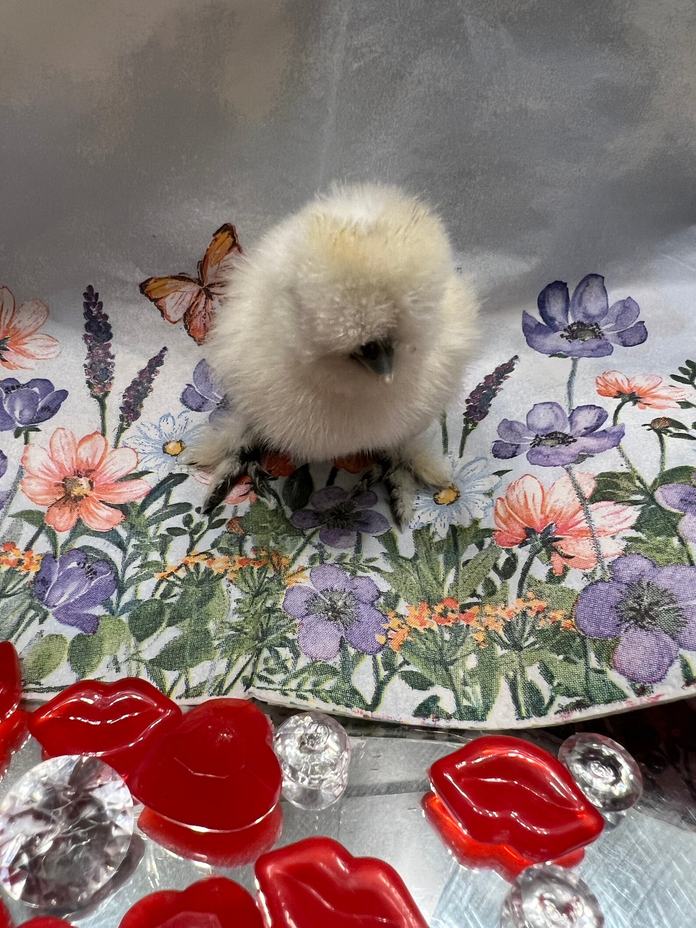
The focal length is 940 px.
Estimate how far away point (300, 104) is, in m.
0.273
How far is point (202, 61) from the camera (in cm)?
26.2
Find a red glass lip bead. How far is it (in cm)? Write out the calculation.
Position in the image: (514, 798)
Edge pixels: (436, 761), (597, 835)
Size in pixels = sqrt((597 - 436)^2 + (835 - 761)^2) = 177 px
Physical size ≈ 3.5 cm
Distance from the camera = focal length * physical size / size in pixels = 940 * 3.5 / 177 = 18.6 cm
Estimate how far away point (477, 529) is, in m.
0.233
